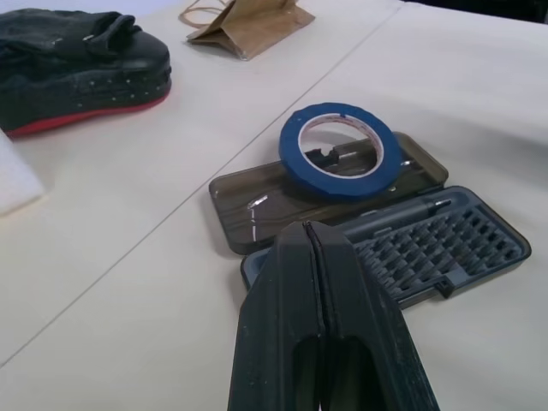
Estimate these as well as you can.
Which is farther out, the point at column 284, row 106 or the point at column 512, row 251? the point at column 284, row 106
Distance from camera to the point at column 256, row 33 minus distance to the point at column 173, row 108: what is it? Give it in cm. 10.1cm
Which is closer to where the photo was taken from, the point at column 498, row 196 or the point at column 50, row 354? the point at column 50, row 354
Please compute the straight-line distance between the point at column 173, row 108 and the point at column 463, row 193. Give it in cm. 32.0cm
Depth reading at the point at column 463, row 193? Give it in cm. 27.3cm
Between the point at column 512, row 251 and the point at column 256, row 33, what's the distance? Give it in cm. 43.9cm
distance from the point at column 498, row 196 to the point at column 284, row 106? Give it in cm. 23.8cm
